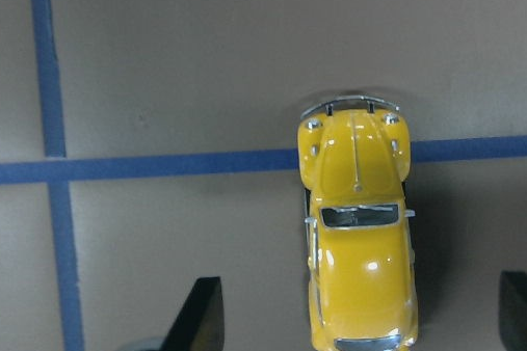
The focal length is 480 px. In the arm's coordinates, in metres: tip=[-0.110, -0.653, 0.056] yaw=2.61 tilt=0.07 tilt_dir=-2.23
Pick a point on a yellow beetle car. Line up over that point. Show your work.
Yellow beetle car: pixel (359, 252)
Where the gripper would land: (351, 263)
Error right in the image ~ 0.002 m
Error up in the image ~ 0.004 m
Image right, in the arm's axes = (cos(yaw), sin(yaw)) = (cos(2.61), sin(2.61)) = (-0.862, 0.507)
Image up, in the arm's axes = (-sin(yaw), cos(yaw)) = (-0.507, -0.862)
Move = error right * image right + error up * image up = 0.002 * (-0.862, 0.507) + 0.004 * (-0.507, -0.862) = (-0.004, -0.002) m
Goal = tip + move = (-0.110, -0.653) + (-0.004, -0.002) = (-0.114, -0.655) m
Length of the move = sqrt((-0.004)**2 + (-0.002)**2) = 0.004 m
Lined up already (within 0.02 m)? 0.004 < 0.02, so yes
